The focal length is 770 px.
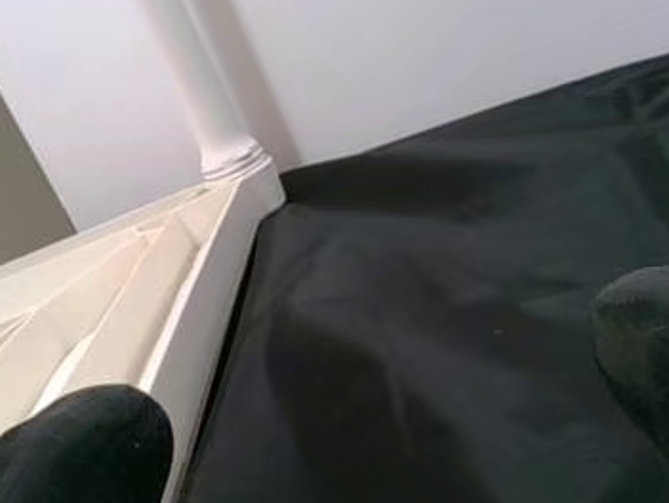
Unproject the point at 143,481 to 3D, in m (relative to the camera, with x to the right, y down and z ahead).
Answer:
(-0.022, 0.027, 0.088)

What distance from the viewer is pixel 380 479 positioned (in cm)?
27.3

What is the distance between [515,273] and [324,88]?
0.920 feet

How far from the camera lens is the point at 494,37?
1.849 feet

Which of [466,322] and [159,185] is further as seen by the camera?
[159,185]

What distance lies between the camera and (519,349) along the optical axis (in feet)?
1.037

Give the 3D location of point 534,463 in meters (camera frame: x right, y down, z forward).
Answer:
(0.067, 0.071, 0.256)

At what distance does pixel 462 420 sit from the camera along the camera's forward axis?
289 mm

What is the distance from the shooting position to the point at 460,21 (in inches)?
22.15

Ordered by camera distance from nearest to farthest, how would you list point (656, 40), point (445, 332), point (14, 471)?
point (14, 471), point (445, 332), point (656, 40)

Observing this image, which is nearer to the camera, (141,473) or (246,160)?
(141,473)

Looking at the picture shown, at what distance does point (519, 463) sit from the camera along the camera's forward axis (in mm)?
258

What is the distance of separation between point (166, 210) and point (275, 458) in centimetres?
33.5

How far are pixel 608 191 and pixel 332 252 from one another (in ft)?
0.544

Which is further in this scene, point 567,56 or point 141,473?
point 567,56

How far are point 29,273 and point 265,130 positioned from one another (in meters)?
0.217

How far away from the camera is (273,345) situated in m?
0.392

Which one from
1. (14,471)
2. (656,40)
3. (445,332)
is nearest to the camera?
(14,471)

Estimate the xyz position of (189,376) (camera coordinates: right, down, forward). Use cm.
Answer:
(-6.9, 6.0, 36.4)

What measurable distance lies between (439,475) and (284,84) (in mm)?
401

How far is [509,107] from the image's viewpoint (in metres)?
0.585

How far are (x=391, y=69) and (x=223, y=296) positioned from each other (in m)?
0.234

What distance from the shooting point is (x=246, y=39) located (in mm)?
592
